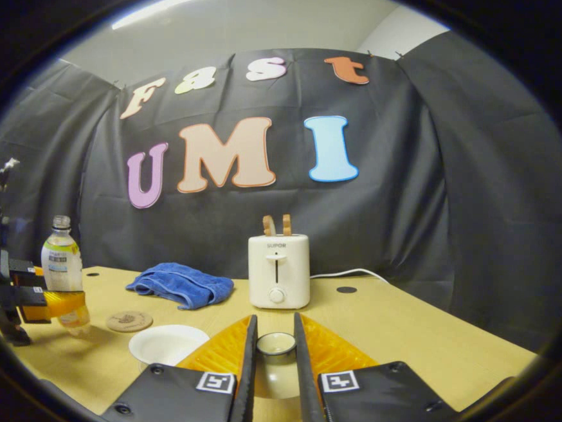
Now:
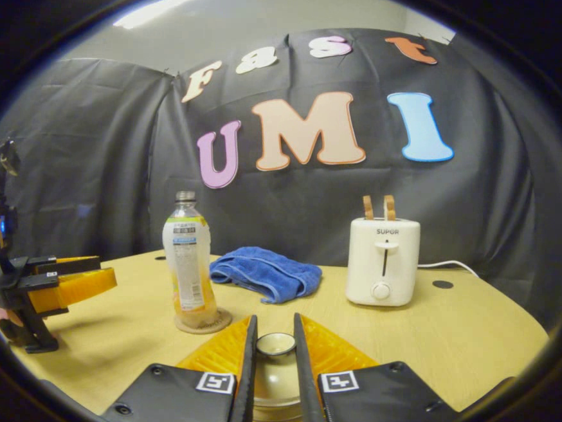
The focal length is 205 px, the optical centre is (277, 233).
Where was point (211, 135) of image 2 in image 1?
[141, 155]
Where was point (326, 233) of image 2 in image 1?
[238, 249]
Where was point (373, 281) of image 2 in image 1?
[269, 287]
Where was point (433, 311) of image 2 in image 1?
[332, 312]
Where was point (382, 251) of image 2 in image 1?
[273, 262]
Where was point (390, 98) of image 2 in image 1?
[307, 122]
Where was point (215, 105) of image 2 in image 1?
[148, 124]
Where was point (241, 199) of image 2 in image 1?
[163, 219]
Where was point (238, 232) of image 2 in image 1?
[161, 249]
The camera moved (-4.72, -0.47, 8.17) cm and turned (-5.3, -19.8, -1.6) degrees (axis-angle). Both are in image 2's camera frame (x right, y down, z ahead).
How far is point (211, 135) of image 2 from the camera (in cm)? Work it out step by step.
Same point in image 1: (141, 155)
Lens distortion: too large to triangulate
Depth: about 85.2 cm
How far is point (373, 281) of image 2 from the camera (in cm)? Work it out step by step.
Same point in image 1: (269, 287)
Lens distortion: too large to triangulate
Depth: about 34.4 cm
